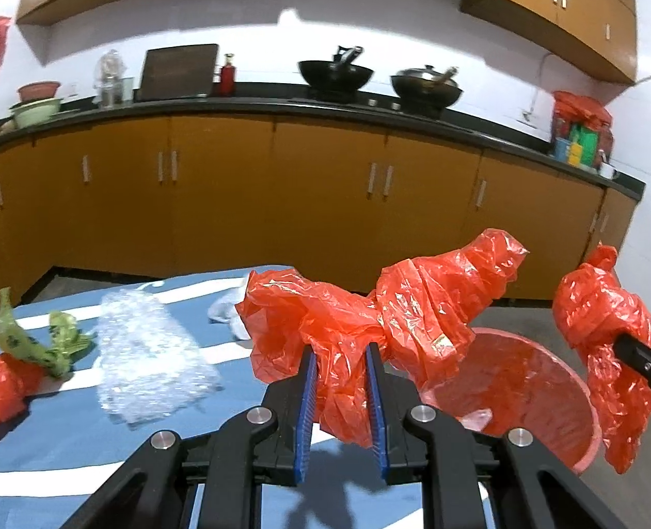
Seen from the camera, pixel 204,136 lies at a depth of 98.0 cm.
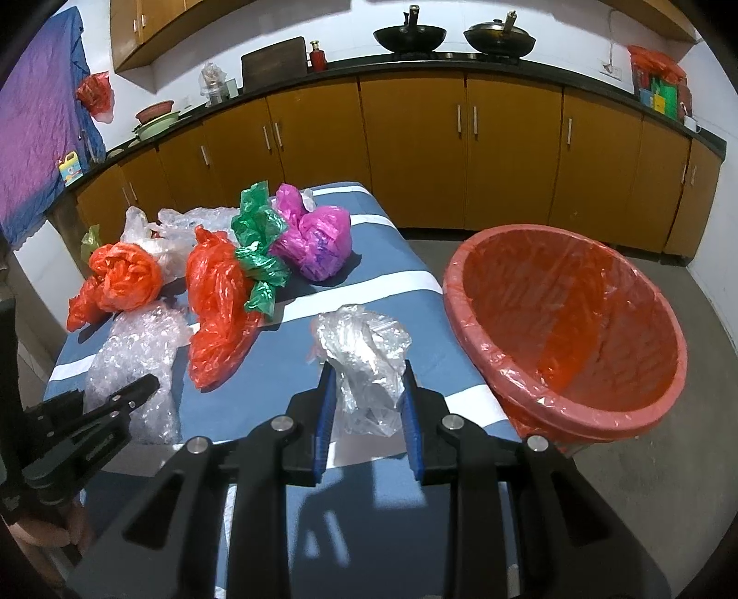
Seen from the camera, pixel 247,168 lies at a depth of 110.3 cm.
